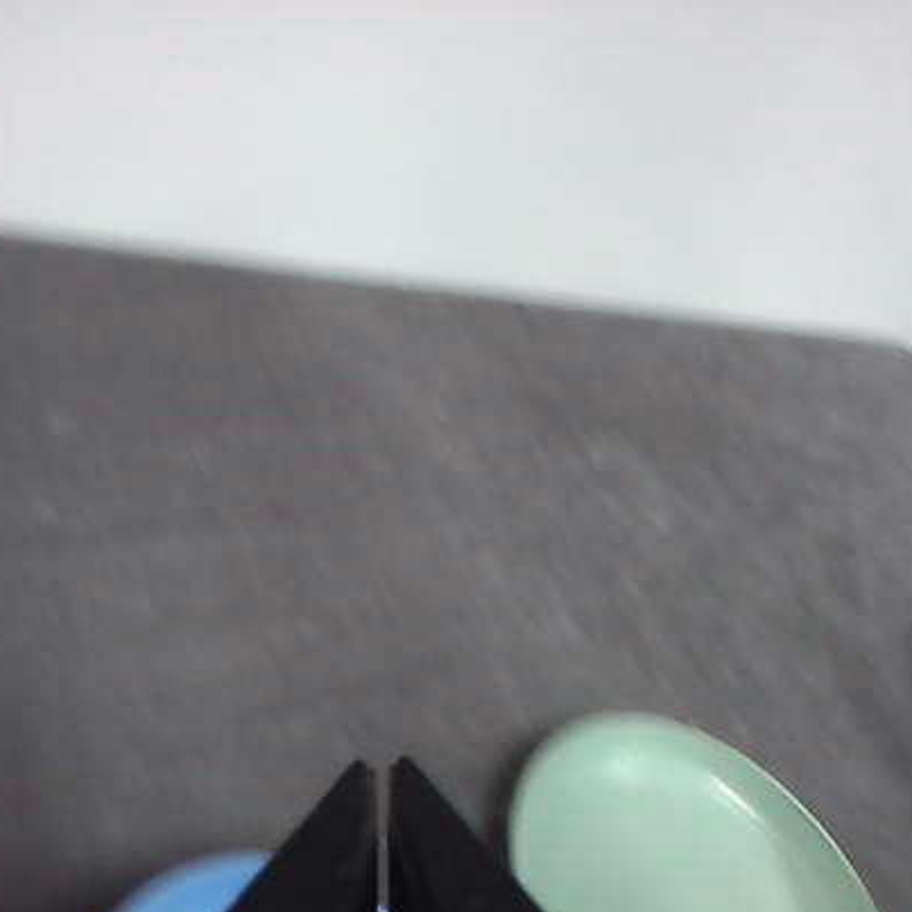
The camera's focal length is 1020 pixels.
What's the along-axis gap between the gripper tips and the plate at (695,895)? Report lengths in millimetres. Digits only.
311
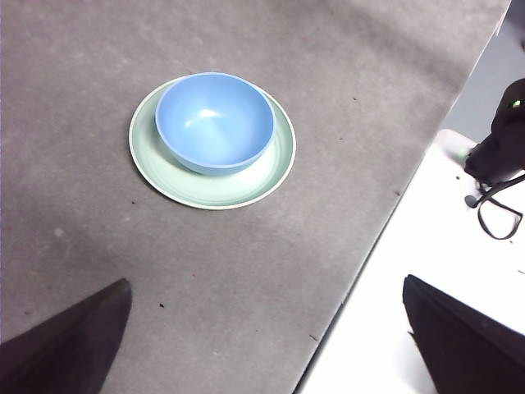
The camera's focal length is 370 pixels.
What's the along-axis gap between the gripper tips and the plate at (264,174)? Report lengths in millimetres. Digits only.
342
